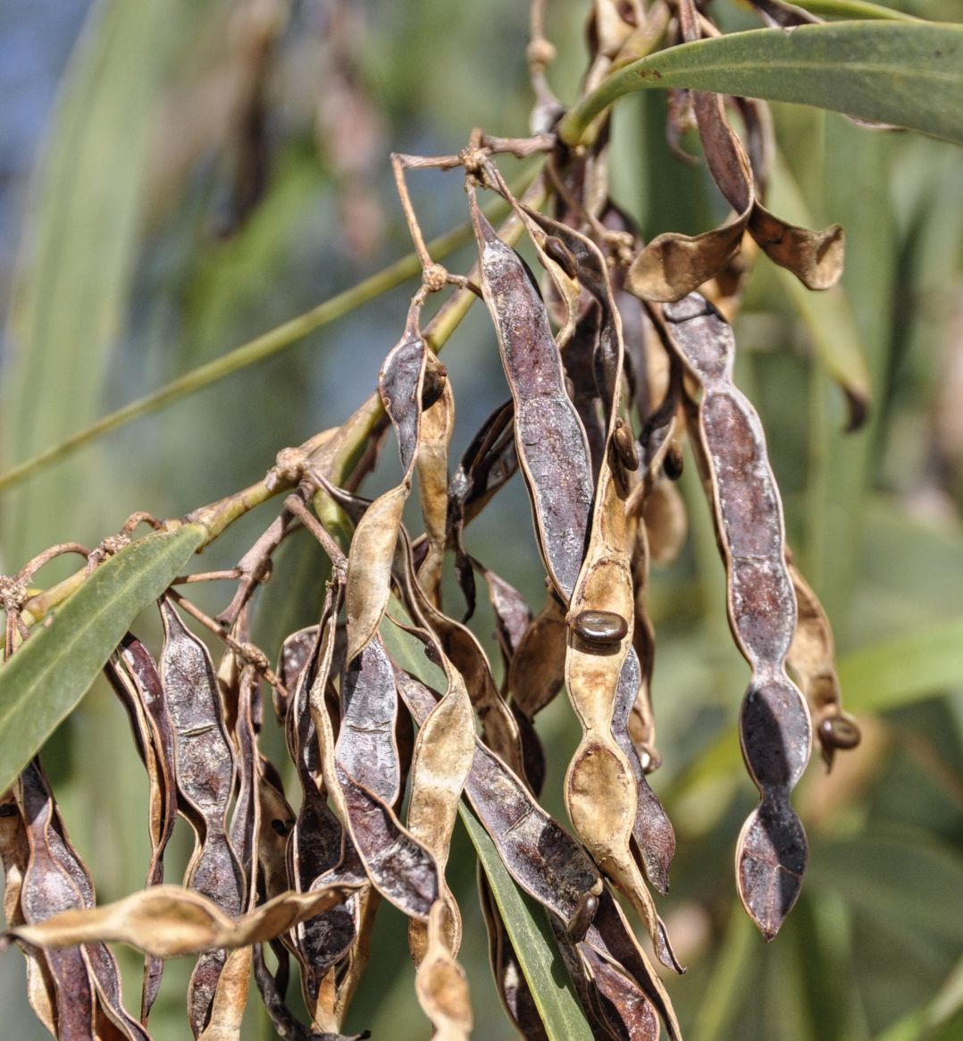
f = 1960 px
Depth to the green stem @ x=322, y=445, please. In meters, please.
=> 0.209
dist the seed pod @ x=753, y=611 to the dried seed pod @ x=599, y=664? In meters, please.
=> 0.023
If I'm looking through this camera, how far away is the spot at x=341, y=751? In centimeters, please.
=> 18.3
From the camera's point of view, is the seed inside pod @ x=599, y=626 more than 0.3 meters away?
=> no
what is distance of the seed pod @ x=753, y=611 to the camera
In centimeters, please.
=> 19.7
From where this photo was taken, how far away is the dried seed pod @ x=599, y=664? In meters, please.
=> 0.181
